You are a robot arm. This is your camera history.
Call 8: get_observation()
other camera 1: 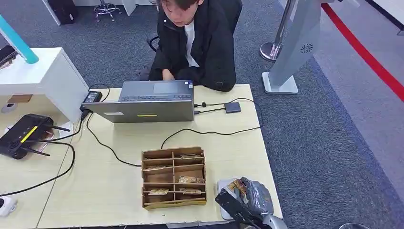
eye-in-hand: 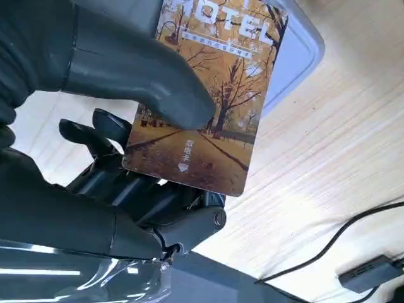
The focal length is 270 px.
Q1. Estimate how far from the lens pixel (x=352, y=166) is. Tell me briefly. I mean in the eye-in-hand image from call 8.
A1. The range from the camera to pixel (x=352, y=166) is 0.220 m.

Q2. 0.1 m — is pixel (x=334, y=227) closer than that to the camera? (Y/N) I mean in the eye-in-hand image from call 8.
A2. N.

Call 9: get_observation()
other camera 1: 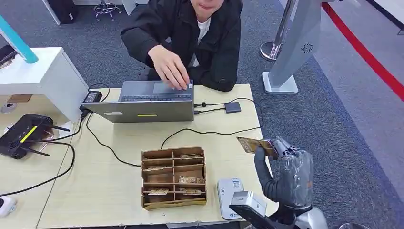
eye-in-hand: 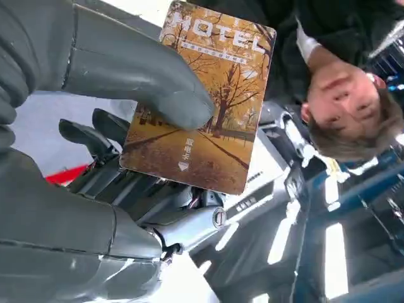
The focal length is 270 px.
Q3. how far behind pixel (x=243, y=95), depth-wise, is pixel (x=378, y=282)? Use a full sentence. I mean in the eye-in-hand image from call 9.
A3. The camera's distance to pixel (x=378, y=282) is greater than its distance to pixel (x=243, y=95) by 1.824 m.

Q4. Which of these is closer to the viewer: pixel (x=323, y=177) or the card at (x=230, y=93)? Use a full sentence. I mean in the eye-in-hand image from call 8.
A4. Checking pixel (x=323, y=177) against the card at (x=230, y=93), the one with less depth is the card at (x=230, y=93).

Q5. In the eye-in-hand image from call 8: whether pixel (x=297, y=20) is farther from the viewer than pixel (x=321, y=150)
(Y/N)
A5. N.

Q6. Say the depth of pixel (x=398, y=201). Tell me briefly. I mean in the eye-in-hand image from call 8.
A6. The distance between the lens and pixel (x=398, y=201) is 0.262 m.

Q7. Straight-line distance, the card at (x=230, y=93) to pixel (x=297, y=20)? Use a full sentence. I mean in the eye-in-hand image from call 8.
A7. The vector from the card at (x=230, y=93) to pixel (x=297, y=20) has a length of 0.049 m.

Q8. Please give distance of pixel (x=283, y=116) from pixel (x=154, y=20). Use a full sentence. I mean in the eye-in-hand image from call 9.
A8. In the real scene, pixel (x=283, y=116) and pixel (x=154, y=20) are separated by 1.532 m, point to point.

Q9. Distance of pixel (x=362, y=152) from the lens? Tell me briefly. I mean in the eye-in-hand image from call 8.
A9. In camera coordinates, pixel (x=362, y=152) has a depth of 0.210 m.

